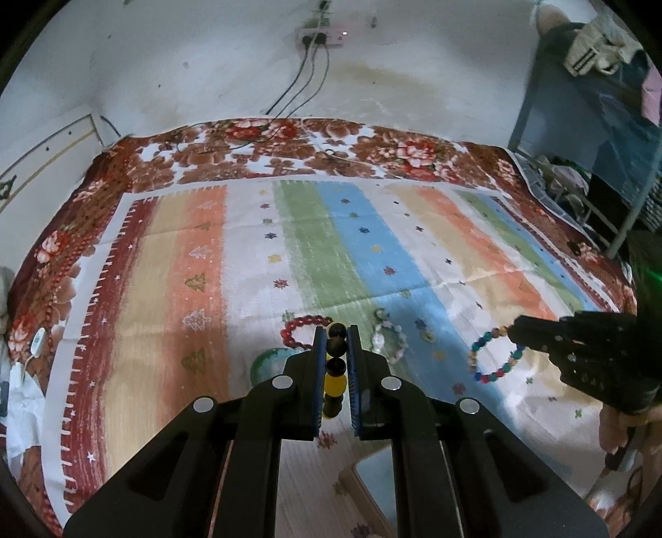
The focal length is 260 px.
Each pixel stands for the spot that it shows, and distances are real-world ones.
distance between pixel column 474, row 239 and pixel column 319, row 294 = 0.446m
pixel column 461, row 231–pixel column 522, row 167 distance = 0.941m
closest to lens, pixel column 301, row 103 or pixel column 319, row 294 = Pixel column 319, row 294
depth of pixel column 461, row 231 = 0.598m
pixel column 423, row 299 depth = 0.406m
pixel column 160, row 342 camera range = 0.272m
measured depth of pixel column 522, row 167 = 1.023m
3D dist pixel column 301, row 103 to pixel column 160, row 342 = 0.973m
